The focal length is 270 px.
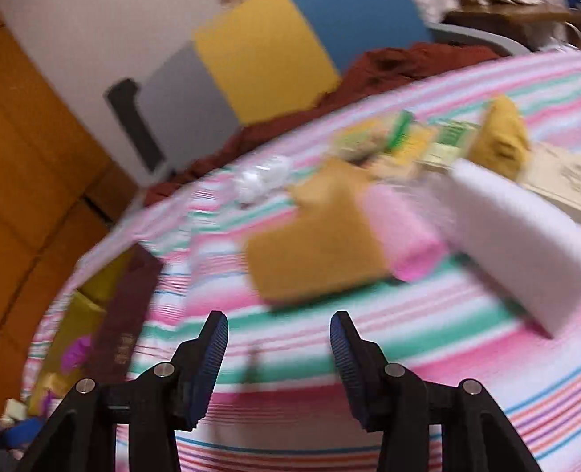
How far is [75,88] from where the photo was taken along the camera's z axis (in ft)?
3.27

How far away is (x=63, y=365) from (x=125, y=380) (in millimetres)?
178

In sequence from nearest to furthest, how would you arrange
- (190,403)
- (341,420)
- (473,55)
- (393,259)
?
(190,403)
(341,420)
(393,259)
(473,55)

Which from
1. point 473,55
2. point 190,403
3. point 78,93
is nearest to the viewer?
point 190,403

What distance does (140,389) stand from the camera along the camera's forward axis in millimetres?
61

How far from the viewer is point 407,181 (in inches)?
7.92

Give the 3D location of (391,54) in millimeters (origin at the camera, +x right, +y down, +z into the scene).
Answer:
(221, -390, 464)

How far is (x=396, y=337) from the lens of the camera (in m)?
0.13

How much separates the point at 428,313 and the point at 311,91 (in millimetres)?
859

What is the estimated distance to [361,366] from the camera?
0.08 meters

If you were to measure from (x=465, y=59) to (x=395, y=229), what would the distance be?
0.54 meters

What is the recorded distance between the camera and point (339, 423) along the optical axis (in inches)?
4.48

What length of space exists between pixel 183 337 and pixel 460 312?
0.21 metres

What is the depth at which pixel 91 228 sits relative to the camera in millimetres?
1082

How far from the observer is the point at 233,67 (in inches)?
31.53

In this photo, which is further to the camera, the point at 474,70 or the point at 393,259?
the point at 474,70

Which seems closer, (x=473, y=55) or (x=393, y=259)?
(x=393, y=259)

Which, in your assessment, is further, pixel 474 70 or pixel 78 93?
pixel 78 93

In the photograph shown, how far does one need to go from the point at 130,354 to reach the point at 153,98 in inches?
41.30

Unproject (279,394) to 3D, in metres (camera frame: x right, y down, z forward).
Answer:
(-0.006, 0.093, 0.141)

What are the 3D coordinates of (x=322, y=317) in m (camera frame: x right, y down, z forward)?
(0.021, 0.052, 0.168)

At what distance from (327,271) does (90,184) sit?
4.849ft

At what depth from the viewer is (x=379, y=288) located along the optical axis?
0.533 ft
